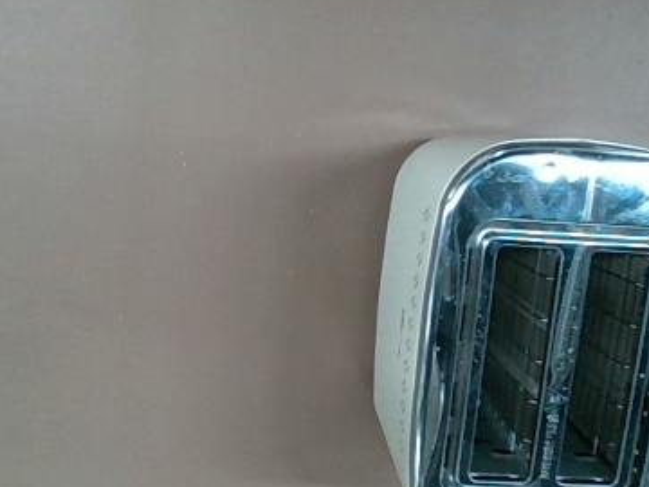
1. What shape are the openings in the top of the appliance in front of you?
They are long, narrow rectangles.
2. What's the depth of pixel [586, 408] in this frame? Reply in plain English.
Roughly 0.447 m.
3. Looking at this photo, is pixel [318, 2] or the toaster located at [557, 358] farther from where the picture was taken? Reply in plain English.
Looks like pixel [318, 2].
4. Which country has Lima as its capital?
Peru
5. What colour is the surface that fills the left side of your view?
Greyish brown
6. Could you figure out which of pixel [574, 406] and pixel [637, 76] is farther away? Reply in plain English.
That would be pixel [637, 76].
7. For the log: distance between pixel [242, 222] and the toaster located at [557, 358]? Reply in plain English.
Just about 0.261 m.
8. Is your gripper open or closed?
I can't tell, because no part of the gripper is visible in this view.
